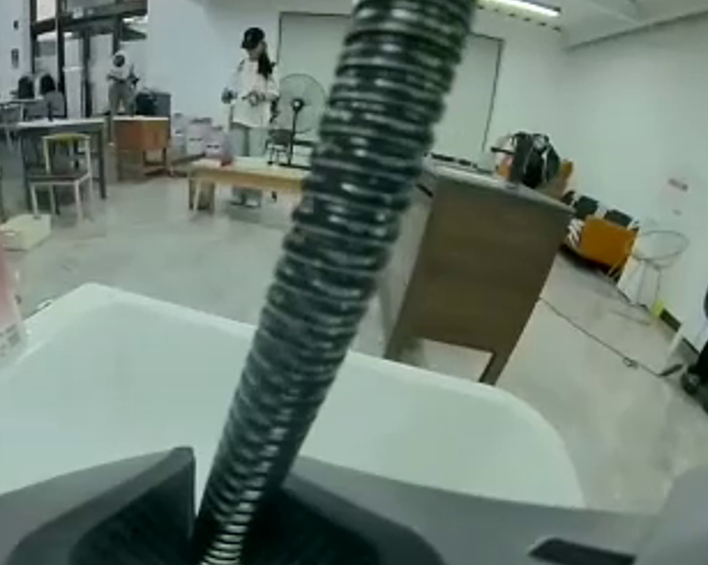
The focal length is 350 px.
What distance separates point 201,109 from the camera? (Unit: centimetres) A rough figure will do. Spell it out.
four hundred ninety-six centimetres
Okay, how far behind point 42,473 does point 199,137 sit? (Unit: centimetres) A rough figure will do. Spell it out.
four hundred thirty-eight centimetres
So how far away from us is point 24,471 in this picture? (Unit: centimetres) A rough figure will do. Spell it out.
twenty-five centimetres
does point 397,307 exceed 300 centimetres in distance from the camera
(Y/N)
N
